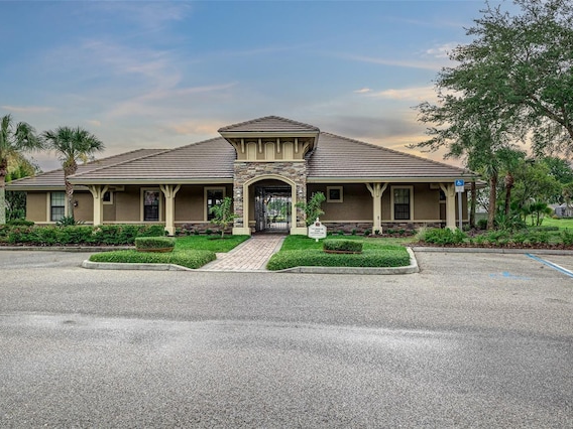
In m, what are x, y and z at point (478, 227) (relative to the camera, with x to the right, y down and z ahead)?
(11.15, 0.73, 24.48)

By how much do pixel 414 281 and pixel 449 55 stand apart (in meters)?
16.6

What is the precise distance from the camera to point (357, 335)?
5.15 meters

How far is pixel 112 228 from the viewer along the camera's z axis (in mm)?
15839

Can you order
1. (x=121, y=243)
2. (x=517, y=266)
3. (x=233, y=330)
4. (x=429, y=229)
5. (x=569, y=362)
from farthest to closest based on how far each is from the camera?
1. (x=429, y=229)
2. (x=121, y=243)
3. (x=517, y=266)
4. (x=233, y=330)
5. (x=569, y=362)

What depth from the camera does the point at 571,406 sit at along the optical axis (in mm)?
3351

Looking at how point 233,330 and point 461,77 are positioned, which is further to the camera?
point 461,77

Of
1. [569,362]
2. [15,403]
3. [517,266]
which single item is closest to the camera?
[15,403]

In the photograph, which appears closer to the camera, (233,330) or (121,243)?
(233,330)

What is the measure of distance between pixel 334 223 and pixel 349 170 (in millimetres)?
2843

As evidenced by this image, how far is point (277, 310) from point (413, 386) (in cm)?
299

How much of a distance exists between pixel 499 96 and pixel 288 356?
61.7ft

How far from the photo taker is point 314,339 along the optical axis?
196 inches

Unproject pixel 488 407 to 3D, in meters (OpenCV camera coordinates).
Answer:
(1.59, 1.52, 3.32)

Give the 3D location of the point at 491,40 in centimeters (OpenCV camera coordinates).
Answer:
(955, -811, 1964)

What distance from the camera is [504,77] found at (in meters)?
18.5

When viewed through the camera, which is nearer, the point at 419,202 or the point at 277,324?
the point at 277,324

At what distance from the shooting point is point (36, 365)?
406 cm

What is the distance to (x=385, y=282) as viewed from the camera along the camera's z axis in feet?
29.4

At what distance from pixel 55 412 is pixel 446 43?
76.0 feet

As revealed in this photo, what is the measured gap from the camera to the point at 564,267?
11349 millimetres

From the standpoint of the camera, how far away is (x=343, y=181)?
20.3 metres

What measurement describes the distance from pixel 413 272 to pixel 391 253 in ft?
4.32
